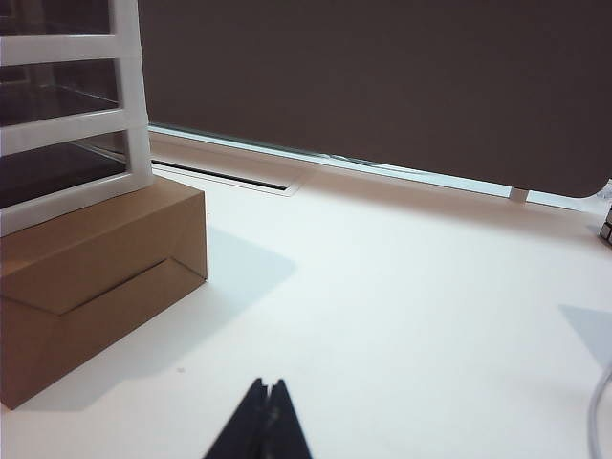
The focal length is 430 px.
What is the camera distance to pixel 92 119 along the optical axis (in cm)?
30.0

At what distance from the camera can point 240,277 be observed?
40.8 cm

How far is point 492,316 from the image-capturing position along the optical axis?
38.7 centimetres

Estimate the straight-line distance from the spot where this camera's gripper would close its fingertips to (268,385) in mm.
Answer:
214

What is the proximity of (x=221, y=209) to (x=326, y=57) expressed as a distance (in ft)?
0.892

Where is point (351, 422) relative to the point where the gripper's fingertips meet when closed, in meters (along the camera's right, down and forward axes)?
(0.034, 0.086, 0.181)

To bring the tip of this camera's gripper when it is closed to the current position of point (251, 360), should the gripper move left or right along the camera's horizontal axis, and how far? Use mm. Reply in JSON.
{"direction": "left", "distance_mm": 35}

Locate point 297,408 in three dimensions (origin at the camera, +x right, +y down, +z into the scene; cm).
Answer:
(-0.9, 11.7, 28.3)

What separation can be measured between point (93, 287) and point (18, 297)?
4.8 cm

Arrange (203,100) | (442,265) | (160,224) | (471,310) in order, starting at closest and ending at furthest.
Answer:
(160,224), (471,310), (442,265), (203,100)

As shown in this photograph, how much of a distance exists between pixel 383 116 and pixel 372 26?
4.72 inches

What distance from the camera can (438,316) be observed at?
0.381m

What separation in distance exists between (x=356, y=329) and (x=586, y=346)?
7.55 inches

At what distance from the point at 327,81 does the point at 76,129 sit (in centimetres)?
41.6

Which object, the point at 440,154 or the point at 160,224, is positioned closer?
the point at 160,224

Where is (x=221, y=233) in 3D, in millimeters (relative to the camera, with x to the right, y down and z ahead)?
(-99, 6, 478)

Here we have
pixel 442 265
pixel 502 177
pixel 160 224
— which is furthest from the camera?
pixel 502 177

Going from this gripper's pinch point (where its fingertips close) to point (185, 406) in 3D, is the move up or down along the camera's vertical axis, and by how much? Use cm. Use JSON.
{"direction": "down", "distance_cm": 7.7}

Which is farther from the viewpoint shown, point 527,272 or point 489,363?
point 527,272

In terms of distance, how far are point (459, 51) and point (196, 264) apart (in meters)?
0.430

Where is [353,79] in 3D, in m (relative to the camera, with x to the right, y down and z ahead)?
(0.060, -0.212, 0.623)

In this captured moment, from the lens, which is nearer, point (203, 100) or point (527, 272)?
point (527, 272)

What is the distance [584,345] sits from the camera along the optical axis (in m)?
0.362

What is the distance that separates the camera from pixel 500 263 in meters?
0.473

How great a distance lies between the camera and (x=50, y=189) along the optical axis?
0.970ft

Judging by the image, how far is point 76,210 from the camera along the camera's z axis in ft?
1.012

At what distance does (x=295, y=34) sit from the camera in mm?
622
